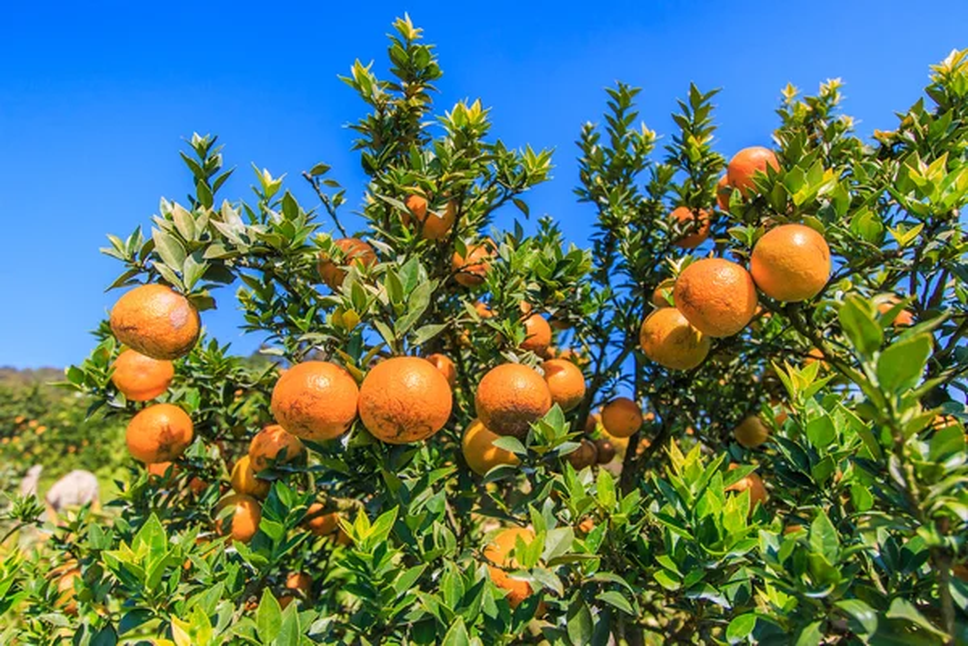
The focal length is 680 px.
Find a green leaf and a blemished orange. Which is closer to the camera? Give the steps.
Green leaf: pixel (904, 364), depth ~ 39.3 cm
Blemished orange: pixel (404, 401), depth ~ 59.1 cm
Depths: 39.3 < 59.1
Closer: green leaf
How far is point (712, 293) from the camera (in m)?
0.638
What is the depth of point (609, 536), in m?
0.627
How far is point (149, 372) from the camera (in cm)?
85.3
